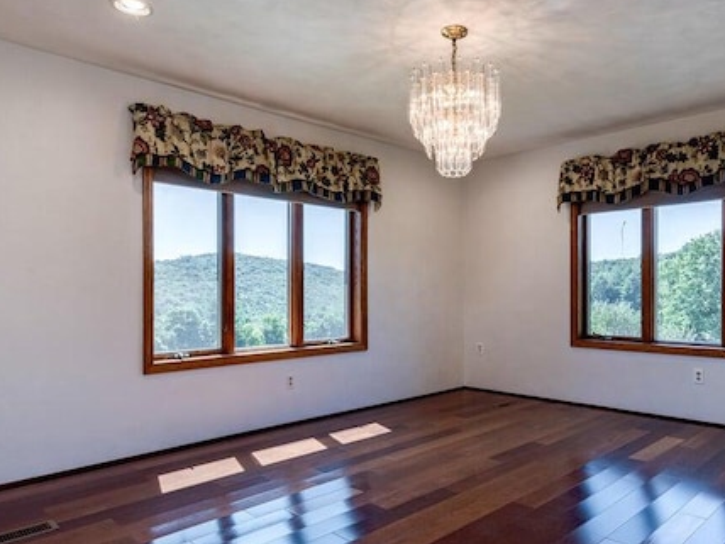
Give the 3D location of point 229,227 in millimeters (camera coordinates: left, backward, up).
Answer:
(1004, -4367, 332)

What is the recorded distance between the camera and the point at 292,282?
4.79m

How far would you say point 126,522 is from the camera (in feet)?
9.07

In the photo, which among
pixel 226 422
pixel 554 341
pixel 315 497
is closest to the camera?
pixel 315 497

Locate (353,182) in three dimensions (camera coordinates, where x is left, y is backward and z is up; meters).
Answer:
(0.07, -5.03, 0.80)

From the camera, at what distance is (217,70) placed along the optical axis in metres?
3.79

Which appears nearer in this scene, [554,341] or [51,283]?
[51,283]

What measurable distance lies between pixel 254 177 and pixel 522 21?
90.5 inches

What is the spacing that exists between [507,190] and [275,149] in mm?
2555

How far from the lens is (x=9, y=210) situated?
3.41 meters

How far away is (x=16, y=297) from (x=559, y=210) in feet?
14.5

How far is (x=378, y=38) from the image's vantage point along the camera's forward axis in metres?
3.24

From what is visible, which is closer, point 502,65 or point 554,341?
point 502,65

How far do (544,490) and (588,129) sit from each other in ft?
10.9

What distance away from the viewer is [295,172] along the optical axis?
464cm

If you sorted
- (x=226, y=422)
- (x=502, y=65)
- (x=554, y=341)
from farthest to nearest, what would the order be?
(x=554, y=341) > (x=226, y=422) > (x=502, y=65)

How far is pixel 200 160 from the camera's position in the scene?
408 centimetres

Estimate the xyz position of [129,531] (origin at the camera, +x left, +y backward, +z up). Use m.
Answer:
(1.09, -2.66, -1.22)

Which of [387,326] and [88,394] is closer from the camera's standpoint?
[88,394]

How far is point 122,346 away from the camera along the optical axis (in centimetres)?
379

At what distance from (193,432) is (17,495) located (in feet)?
3.67

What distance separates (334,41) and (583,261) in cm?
321

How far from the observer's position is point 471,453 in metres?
3.73
